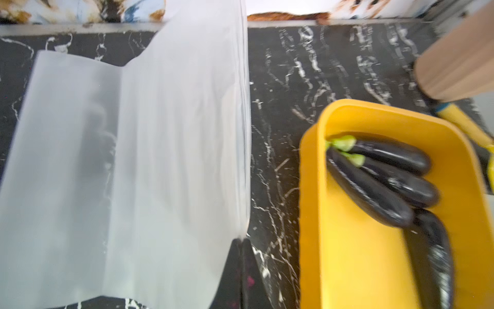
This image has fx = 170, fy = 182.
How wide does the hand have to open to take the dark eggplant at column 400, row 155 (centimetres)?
Maybe 2.9 cm.
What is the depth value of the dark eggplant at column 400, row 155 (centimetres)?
About 25.2 cm from the camera.
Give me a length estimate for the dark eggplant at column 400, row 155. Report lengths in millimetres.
Best guess, 140 mm.
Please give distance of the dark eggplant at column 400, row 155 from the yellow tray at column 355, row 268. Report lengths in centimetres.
Roughly 16.4 cm in a straight line.
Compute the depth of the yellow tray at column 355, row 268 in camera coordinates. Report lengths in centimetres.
Depth: 23.5 cm.
